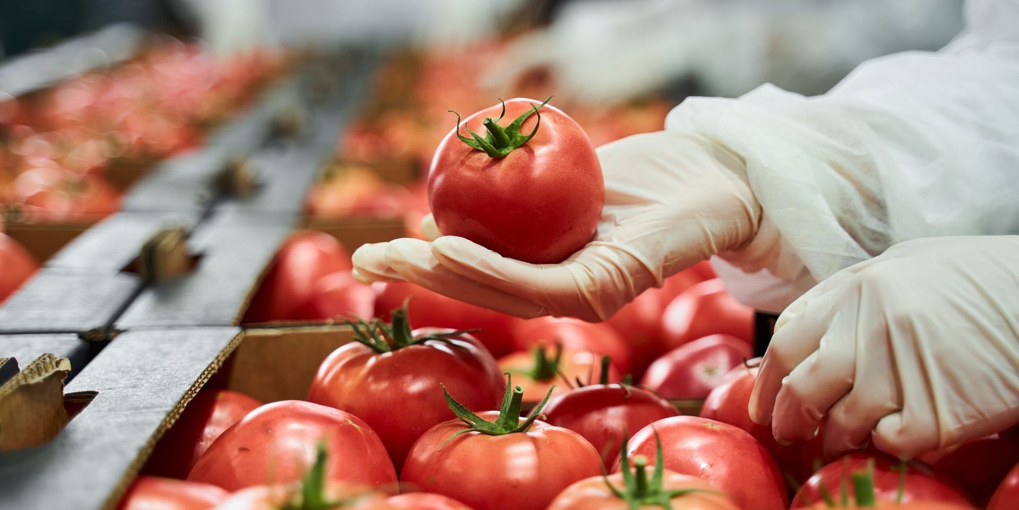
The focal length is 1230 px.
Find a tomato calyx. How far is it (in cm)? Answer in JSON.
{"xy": [395, 332], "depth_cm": 54.9}
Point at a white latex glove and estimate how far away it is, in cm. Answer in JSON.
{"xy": [625, 245], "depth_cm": 54.5}
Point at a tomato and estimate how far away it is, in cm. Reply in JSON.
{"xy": [293, 449], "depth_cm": 45.9}
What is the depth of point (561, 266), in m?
0.527
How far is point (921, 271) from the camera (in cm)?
46.8
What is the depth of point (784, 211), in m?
0.556
